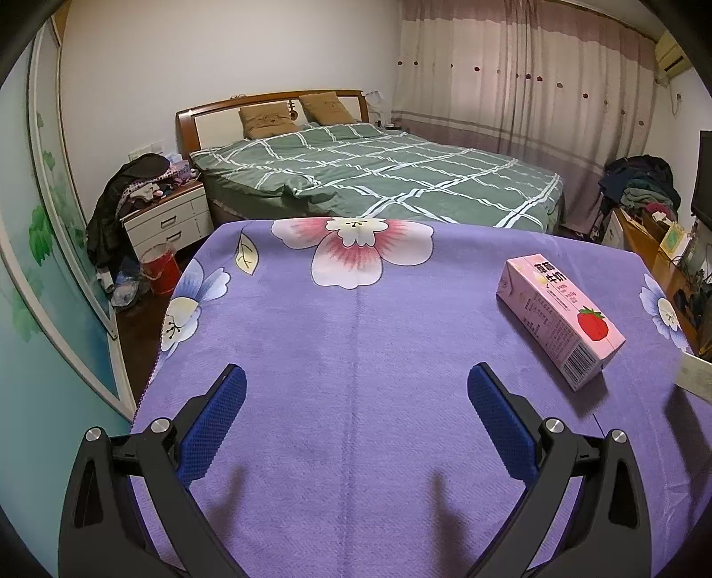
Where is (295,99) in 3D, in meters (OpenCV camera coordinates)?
(-0.499, -1.675, 1.905)

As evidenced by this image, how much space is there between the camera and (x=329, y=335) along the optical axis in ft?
0.646

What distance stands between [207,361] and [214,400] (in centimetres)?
10.9

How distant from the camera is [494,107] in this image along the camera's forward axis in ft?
6.751

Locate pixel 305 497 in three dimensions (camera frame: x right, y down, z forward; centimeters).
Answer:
(-2.4, 10.4, 11.0)

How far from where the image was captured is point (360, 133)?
204.7 cm

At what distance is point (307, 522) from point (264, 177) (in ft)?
4.229

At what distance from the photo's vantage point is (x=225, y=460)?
0.121 metres

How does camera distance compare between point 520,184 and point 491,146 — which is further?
point 491,146

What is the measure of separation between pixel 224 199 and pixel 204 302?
4.617 feet

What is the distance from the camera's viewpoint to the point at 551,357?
167 mm

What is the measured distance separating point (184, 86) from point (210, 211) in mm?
1037

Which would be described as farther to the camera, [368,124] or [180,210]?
[368,124]

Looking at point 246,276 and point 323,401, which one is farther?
point 246,276

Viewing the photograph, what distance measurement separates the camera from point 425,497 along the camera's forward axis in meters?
0.108

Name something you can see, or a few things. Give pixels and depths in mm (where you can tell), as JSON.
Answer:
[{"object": "green checked cover", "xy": [378, 177], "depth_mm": 1061}, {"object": "pink strawberry milk carton", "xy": [563, 318], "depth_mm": 153}, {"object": "lifted box", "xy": [694, 378]}, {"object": "purple flowered tablecloth", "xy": [356, 356], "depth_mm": 182}, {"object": "nightstand", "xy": [168, 218], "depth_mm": 1359}, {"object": "red bucket", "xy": [157, 268], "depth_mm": 1265}]

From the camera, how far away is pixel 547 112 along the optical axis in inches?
66.88

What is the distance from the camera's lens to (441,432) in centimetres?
13.7
